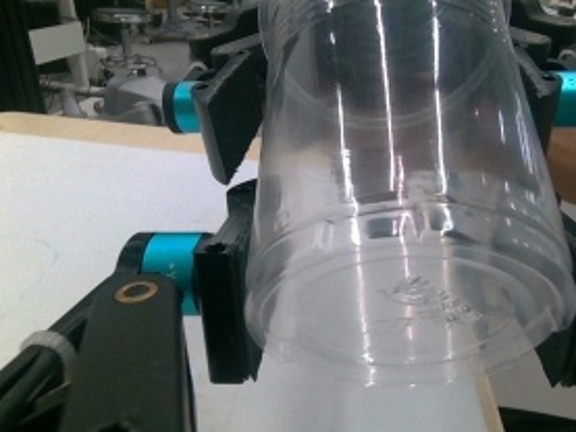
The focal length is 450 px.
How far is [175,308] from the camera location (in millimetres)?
73

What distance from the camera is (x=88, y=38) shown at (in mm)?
3018

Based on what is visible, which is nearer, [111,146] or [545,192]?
[545,192]

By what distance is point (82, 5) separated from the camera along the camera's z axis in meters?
2.838

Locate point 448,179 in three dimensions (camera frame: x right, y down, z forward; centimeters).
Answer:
(2.7, -0.6, 7.4)

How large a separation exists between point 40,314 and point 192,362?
0.357 ft

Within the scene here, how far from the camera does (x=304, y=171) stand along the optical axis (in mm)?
84

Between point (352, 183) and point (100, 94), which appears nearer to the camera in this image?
point (352, 183)

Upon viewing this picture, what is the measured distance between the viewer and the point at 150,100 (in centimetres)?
191.8

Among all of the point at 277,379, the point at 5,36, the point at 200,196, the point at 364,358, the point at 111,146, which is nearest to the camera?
the point at 364,358

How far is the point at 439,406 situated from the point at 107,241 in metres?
0.282

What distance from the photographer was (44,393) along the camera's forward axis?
0.070 metres

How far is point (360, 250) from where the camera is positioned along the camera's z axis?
0.235 ft

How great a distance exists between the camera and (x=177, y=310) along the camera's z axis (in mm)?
73

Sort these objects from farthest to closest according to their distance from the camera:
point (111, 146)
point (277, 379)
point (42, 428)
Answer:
1. point (111, 146)
2. point (277, 379)
3. point (42, 428)

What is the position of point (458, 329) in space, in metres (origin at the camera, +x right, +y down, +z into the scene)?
(0.032, 0.021, 0.081)

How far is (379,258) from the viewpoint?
72 mm

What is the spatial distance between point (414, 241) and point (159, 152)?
1.659ft

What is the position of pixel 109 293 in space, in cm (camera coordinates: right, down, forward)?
(-2.9, 1.3, 7.8)

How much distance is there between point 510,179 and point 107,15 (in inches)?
115.45

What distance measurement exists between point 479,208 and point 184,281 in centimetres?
5.7

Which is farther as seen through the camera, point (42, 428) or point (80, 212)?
point (80, 212)

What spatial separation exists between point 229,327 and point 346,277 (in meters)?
0.027
